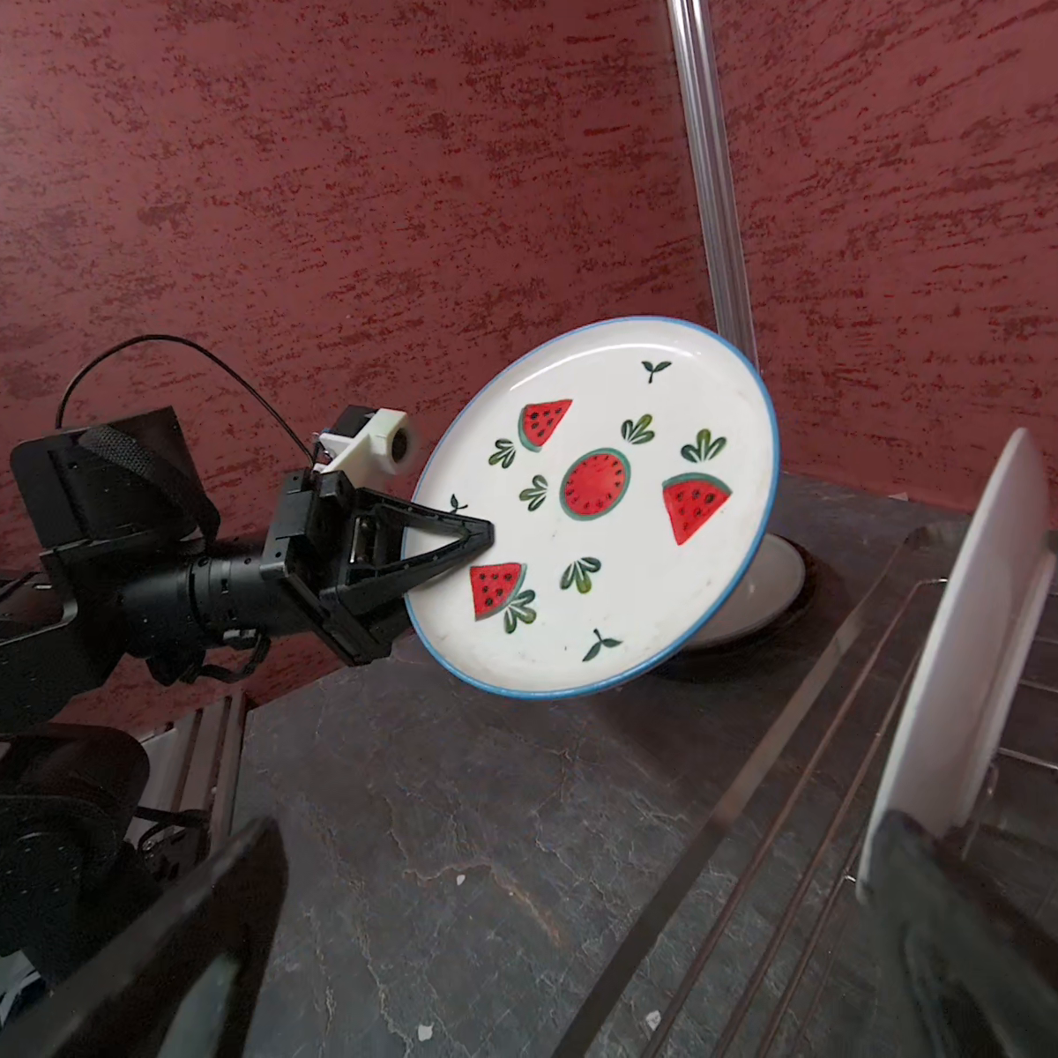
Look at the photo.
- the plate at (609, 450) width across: 19.9 centimeters
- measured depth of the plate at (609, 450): 31.5 centimeters
